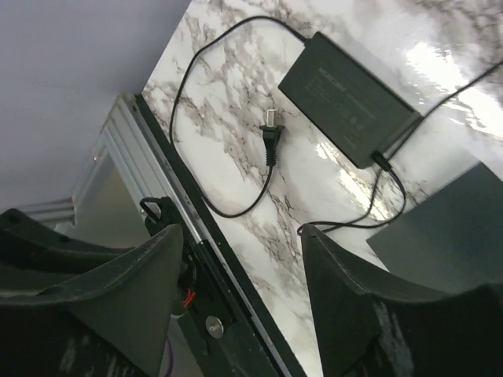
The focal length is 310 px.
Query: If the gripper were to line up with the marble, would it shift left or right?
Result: Right.
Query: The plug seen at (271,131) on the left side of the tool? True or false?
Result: False.
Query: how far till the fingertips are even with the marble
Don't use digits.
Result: One hundred fifty-five millimetres.
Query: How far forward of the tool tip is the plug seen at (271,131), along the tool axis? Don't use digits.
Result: One hundred fifty-eight millimetres.
